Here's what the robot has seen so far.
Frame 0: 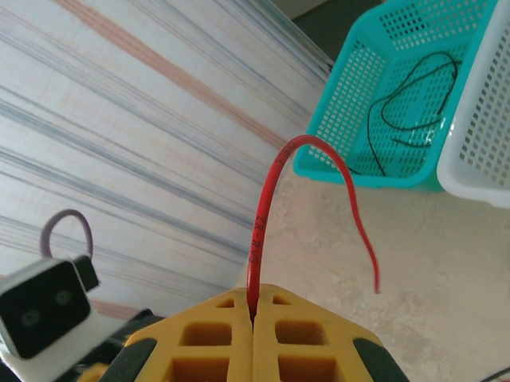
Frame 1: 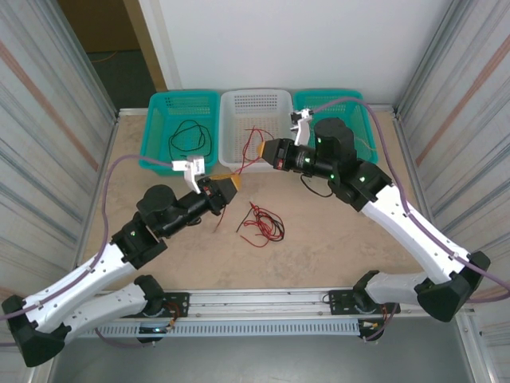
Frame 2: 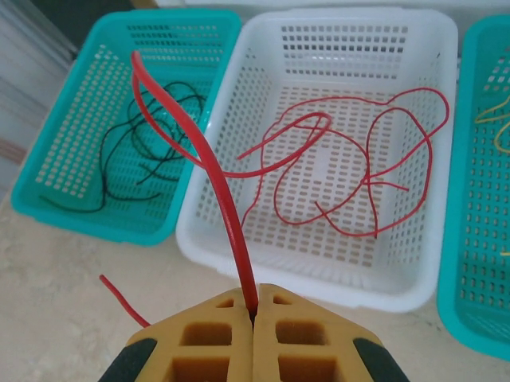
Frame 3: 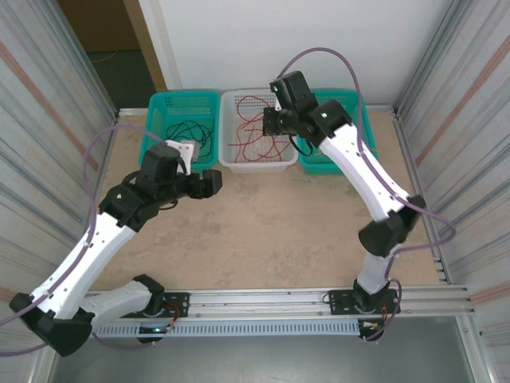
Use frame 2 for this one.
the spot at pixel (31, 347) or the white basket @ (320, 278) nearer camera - the white basket @ (320, 278)
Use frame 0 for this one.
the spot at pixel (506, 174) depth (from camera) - 373 mm
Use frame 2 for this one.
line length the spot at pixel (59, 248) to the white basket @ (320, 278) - 436 mm
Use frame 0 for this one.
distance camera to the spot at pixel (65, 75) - 585 mm
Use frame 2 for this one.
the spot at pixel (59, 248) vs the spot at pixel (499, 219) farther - the spot at pixel (59, 248)
